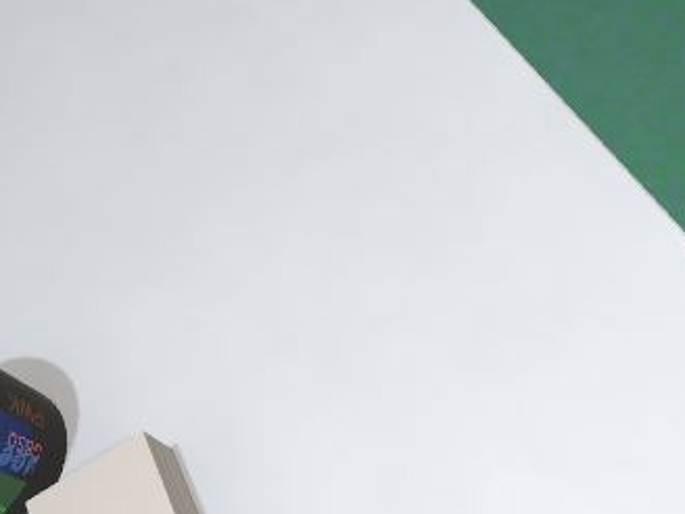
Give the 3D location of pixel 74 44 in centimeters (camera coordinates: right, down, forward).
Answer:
(-13.8, -10.9, 42.6)

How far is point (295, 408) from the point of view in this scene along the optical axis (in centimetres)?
28.5

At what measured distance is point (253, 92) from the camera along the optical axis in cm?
37.2

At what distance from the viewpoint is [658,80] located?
4.495ft

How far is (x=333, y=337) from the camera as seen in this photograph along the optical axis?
0.296m

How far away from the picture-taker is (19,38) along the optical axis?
1.447 feet

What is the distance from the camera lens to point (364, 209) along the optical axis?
12.64 inches

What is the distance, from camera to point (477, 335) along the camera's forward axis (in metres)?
0.279

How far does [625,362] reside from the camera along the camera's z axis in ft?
0.848

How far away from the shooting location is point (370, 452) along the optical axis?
26.9 centimetres

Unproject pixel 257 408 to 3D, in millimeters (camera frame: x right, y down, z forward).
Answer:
(-30, 55, 290)
